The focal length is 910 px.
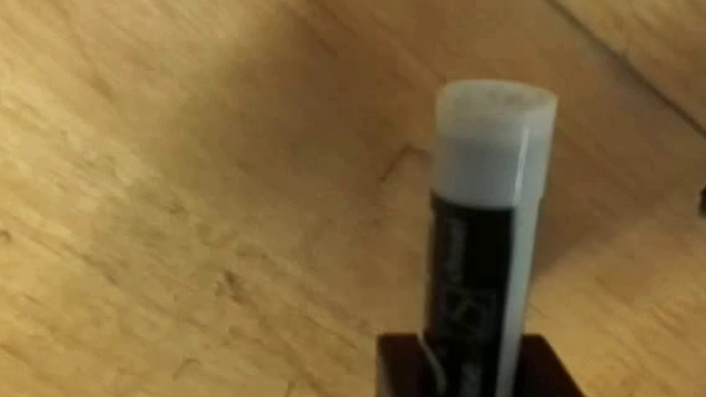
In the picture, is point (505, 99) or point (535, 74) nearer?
point (505, 99)

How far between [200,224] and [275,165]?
0.85 inches

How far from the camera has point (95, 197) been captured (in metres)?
0.20

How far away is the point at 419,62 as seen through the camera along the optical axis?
186mm

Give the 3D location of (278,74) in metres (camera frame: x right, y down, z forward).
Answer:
(-0.015, -0.025, 0.186)

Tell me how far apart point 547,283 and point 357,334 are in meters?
0.04

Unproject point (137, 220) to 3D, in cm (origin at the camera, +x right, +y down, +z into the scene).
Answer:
(-4.7, 0.5, 19.7)

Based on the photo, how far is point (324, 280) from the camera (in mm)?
203

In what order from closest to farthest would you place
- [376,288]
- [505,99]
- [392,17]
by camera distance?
[505,99], [392,17], [376,288]

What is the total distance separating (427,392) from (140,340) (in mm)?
89

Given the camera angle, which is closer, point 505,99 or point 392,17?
point 505,99

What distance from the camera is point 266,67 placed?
185 mm

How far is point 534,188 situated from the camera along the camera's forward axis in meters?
0.14

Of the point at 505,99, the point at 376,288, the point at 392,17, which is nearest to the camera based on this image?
the point at 505,99

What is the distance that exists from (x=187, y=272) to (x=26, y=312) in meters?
0.04

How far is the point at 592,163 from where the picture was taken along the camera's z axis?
19.4cm

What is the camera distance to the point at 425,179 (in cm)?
19.5

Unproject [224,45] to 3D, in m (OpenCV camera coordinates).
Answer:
(-0.026, -0.031, 0.183)

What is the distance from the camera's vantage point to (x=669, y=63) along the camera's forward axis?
187mm

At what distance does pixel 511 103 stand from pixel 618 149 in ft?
0.20

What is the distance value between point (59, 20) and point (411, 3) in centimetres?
6.9

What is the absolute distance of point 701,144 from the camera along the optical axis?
19.3 centimetres
